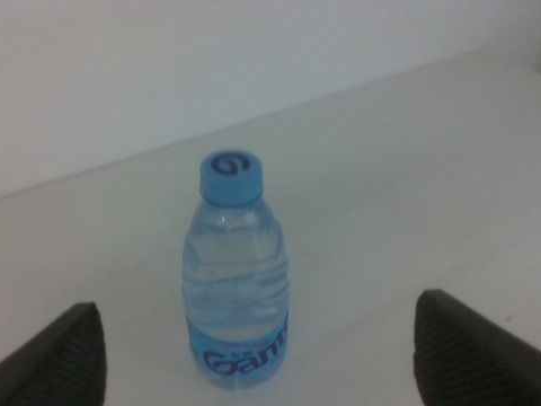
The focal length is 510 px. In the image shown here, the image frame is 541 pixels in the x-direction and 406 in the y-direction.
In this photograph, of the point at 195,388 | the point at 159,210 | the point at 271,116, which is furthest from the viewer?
the point at 271,116

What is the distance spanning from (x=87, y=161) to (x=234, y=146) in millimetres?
164

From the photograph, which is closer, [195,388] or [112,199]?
[195,388]

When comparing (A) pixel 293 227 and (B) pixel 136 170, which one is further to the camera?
(B) pixel 136 170

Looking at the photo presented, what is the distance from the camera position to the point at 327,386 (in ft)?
1.138

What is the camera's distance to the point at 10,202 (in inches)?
19.91

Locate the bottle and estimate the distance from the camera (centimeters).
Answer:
(237, 283), 27.0 centimeters

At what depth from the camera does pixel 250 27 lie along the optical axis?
520mm

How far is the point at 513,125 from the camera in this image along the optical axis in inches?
24.07

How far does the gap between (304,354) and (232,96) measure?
0.985 ft

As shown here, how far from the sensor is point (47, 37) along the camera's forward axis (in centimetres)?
42.6

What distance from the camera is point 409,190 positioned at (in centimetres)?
51.9

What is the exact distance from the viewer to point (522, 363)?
0.086 m

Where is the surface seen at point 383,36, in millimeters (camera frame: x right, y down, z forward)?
(136, -200, 622)

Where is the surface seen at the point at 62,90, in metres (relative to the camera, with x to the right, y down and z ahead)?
(-0.188, -0.102, 0.456)

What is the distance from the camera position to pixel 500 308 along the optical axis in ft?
1.310

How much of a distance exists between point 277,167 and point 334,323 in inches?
8.33

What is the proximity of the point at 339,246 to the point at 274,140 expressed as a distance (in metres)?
0.187
